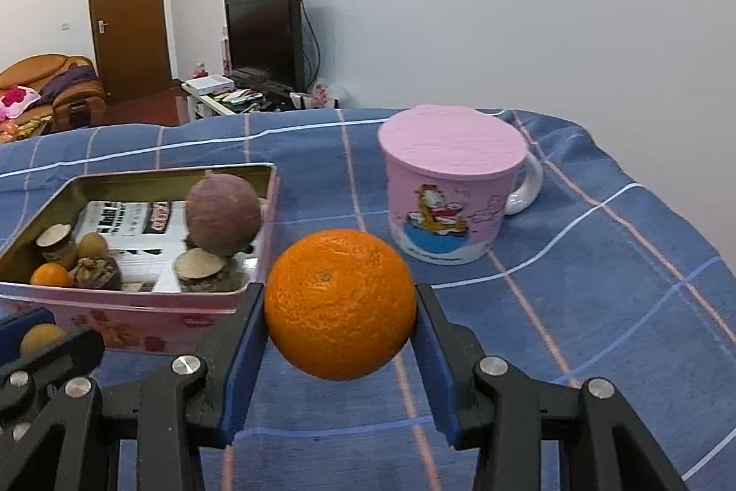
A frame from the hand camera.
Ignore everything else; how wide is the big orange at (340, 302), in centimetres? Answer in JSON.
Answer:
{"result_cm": 4.3}
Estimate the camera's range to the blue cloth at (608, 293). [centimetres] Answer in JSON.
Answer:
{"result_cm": 17.9}
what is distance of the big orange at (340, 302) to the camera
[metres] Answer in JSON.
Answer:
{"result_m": 0.094}
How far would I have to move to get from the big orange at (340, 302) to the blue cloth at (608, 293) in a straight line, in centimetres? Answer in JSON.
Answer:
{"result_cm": 18.8}
